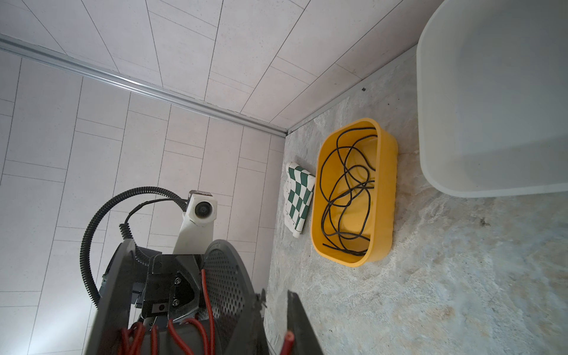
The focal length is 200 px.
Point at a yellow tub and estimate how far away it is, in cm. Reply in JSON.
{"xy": [379, 148], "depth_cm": 31.2}
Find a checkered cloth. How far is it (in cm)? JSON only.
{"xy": [300, 181], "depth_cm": 61.1}
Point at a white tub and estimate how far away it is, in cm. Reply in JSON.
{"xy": [492, 52], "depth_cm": 25.4}
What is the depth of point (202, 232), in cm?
26.9
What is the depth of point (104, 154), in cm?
63.3
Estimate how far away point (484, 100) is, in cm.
25.4
